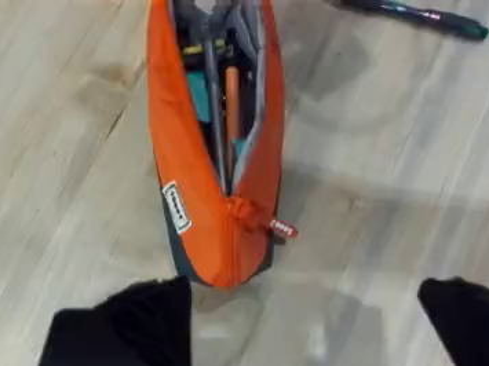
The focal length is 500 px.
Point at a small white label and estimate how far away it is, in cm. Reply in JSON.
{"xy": [171, 191], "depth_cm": 36.7}
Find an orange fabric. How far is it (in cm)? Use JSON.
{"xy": [226, 246], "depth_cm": 33.7}
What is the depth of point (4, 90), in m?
0.44
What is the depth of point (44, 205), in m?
0.42
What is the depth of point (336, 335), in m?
0.40
